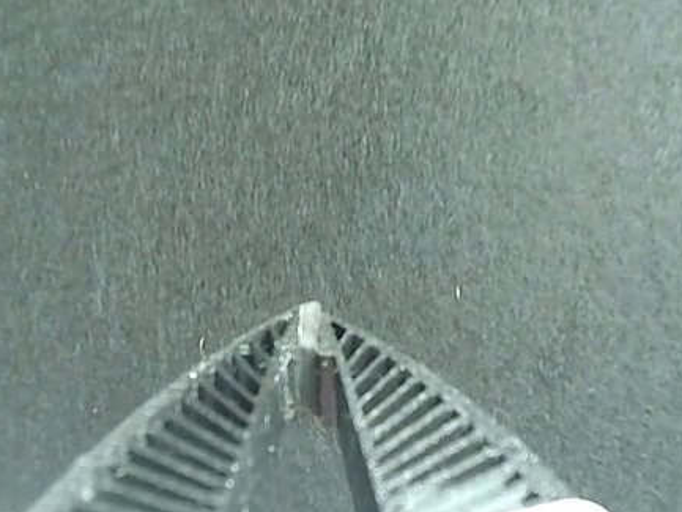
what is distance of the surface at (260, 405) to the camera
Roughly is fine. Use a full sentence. The estimated depth of the surface at (260, 405) from the camera is 10cm.
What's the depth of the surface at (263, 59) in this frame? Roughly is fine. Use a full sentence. The surface at (263, 59) appears at a camera distance of 17cm.
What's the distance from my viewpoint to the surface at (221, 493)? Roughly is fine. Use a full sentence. The estimated depth of the surface at (221, 493) from the camera is 9cm.
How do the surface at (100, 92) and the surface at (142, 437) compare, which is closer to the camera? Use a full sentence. Checking the surface at (100, 92) against the surface at (142, 437), the one with less depth is the surface at (142, 437).
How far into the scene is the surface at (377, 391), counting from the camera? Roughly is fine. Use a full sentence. Along the camera's viewing axis, the surface at (377, 391) is 11cm out.
